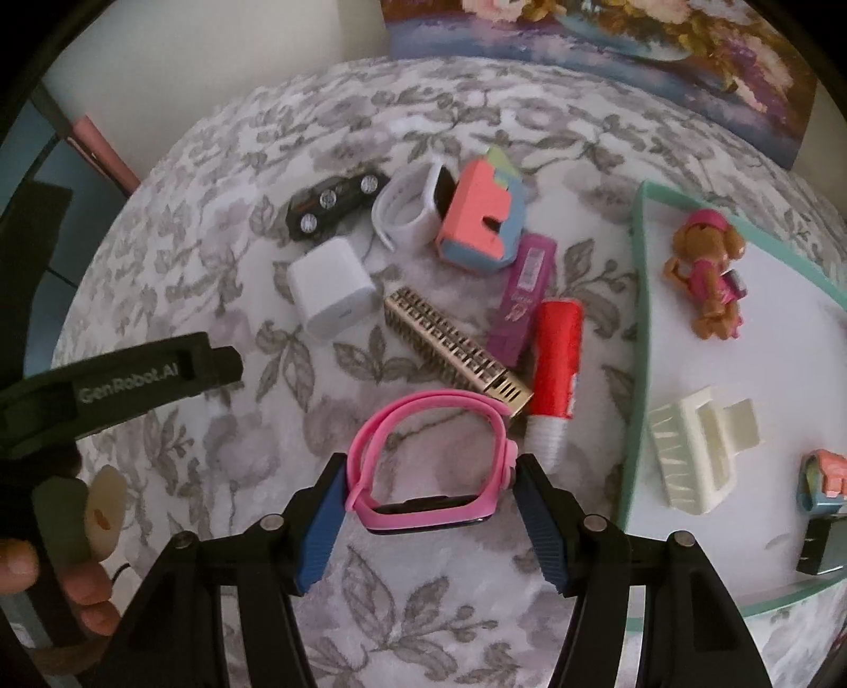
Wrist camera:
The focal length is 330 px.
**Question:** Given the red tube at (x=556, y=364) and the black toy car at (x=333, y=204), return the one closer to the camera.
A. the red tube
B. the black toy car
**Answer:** A.

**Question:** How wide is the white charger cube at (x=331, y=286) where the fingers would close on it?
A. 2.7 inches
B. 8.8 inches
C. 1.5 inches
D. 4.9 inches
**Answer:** C.

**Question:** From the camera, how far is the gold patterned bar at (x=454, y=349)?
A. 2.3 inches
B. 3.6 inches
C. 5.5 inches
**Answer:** C.

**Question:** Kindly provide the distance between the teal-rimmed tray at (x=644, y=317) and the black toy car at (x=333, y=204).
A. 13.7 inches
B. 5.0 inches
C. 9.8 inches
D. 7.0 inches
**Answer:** D.

